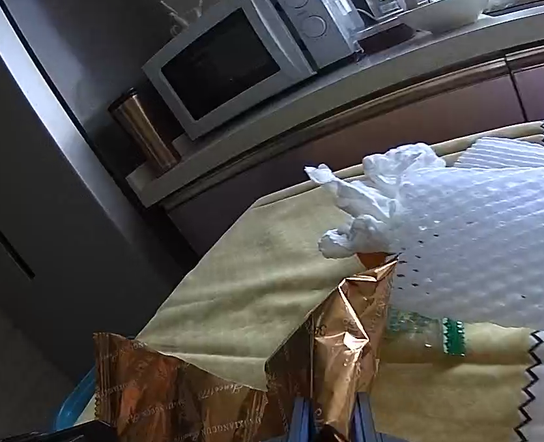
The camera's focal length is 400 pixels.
Depth difference? the point at (202, 104) vs. the point at (195, 293). (in cm) 53.7cm.
Measured from the camera, is the point at (159, 148) farther than the point at (536, 263)? Reply YES or NO. YES.
What's the 3D distance the point at (202, 104) to the point at (536, 263) (cm)? 91.0cm.
Where along the depth axis is the point at (348, 124), counting from the camera (cm)? 63.5cm.
What's the depth to the point at (483, 265) (cm)? 14.7cm.
What's the distance from my viewpoint to the point at (221, 301) (cm)? 35.7cm.
